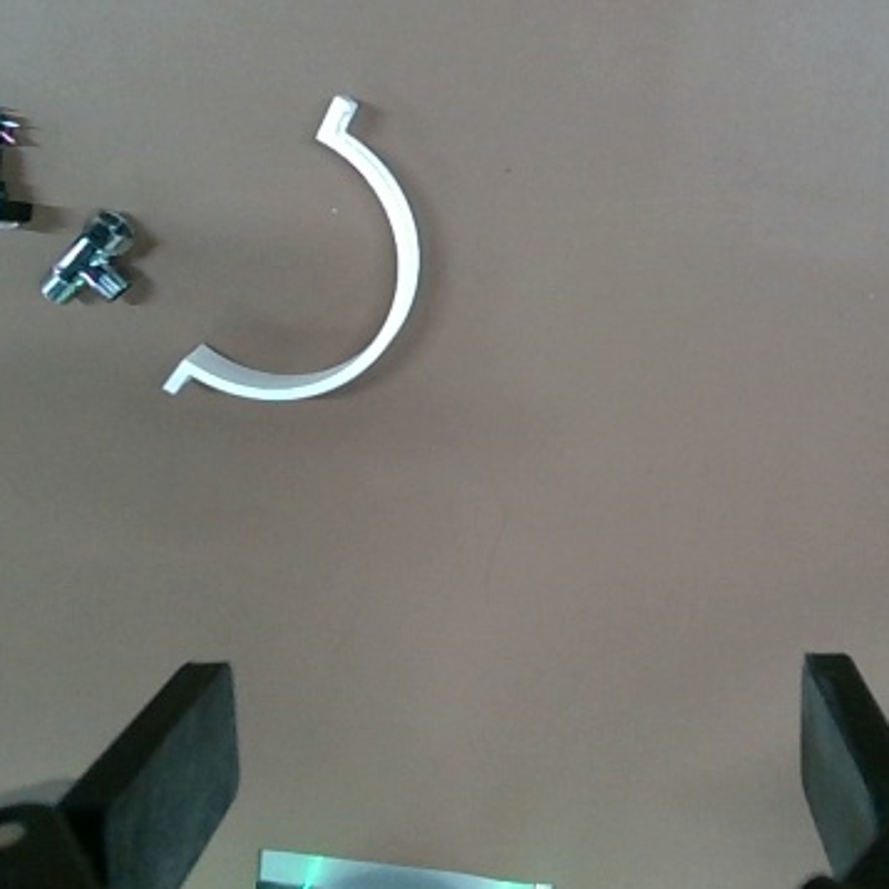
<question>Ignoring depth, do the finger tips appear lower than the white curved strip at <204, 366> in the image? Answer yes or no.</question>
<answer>Yes.</answer>
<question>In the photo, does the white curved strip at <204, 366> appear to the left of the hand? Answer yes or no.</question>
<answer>yes</answer>
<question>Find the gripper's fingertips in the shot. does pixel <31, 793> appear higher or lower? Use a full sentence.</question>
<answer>Pixel <31, 793> is lower in the shot.</answer>
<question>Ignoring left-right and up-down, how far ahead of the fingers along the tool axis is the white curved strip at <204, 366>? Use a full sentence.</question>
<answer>In the gripper's forward direction, the gap from the tips to the white curved strip at <204, 366> measures 38.5 centimeters.</answer>
